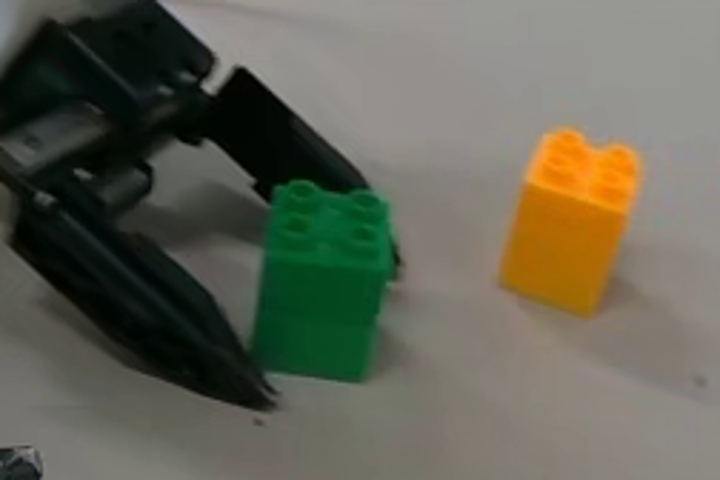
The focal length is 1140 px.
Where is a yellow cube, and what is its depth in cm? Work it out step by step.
Location: (578, 195)
Opposite edges: (541, 302), (594, 151)
Size in pixels = sqrt((594 - 541)^2 + (302 - 151)^2) = 160 px
True size: about 4.5 cm
Depth = focal length * true size / size in pixels = 1140 * 4.5 / 160 = 32.1 cm
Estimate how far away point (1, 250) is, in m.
0.30
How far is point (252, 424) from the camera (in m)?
0.27
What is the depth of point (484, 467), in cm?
27.0
